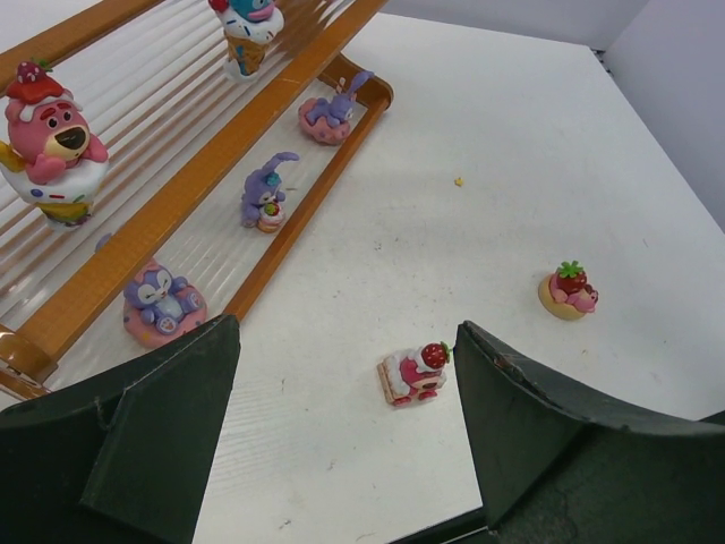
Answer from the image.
In this image, the depth of the cake toy at (568, 295) is roughly 49.7 centimeters.
For the cake toy at (568, 295), the width is 5.4 centimeters.
